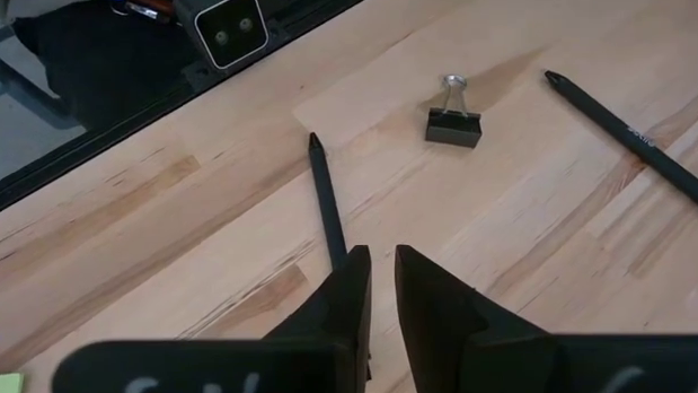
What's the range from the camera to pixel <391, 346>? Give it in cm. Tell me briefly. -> I'd say 19.0 cm.
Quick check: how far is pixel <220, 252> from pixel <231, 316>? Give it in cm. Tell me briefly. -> approx 3.7 cm
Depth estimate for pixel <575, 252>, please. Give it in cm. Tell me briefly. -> 20.7 cm.
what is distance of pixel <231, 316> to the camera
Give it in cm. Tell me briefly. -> That's 19.7 cm.
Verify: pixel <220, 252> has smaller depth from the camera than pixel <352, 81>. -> yes
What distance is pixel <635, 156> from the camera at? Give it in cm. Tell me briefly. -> Around 22.9 cm.
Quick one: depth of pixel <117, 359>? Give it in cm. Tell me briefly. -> I'd say 3.5 cm.
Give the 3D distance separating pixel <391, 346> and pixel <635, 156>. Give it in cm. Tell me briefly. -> About 19.4 cm apart.
